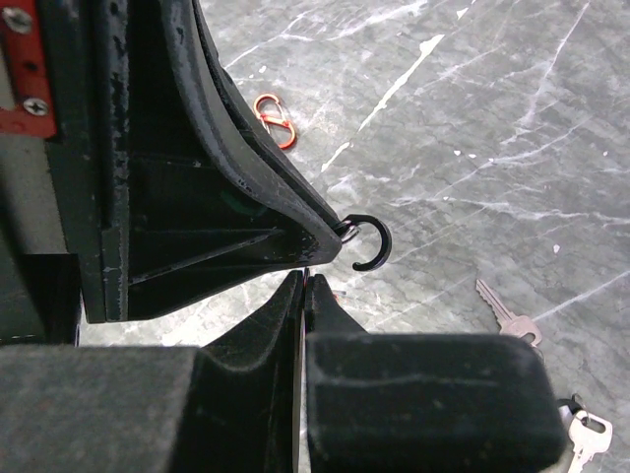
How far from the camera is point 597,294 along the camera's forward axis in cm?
24.7

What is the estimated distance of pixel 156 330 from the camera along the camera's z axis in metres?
0.296

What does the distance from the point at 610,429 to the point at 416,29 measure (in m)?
0.306

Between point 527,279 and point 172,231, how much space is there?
0.773 ft

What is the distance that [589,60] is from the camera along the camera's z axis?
27.7 centimetres

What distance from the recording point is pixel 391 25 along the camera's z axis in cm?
31.1

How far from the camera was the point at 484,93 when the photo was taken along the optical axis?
286 mm

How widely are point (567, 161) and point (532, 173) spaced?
0.083ft

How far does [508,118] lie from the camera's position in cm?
27.9

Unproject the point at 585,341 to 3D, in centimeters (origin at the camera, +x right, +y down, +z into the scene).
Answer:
(16.7, 6.8, 24.3)

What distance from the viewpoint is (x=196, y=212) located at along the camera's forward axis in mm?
103

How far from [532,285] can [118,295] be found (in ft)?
0.812

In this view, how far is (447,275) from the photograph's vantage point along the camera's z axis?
0.871 ft

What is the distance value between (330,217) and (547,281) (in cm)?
18.4

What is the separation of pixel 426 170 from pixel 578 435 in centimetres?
19.1

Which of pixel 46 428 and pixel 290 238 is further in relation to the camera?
pixel 290 238

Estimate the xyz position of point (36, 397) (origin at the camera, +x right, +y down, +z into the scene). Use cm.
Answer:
(-2.6, 1.5, 3.4)

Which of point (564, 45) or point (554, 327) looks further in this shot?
point (564, 45)

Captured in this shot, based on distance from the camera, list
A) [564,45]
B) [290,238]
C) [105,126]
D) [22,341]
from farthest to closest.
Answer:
1. [564,45]
2. [290,238]
3. [22,341]
4. [105,126]

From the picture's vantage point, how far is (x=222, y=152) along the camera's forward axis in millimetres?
75

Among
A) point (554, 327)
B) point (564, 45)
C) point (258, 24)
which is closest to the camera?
point (554, 327)

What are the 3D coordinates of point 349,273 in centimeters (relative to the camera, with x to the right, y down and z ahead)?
(2.0, 2.8, 27.8)

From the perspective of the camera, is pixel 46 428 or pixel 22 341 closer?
pixel 46 428
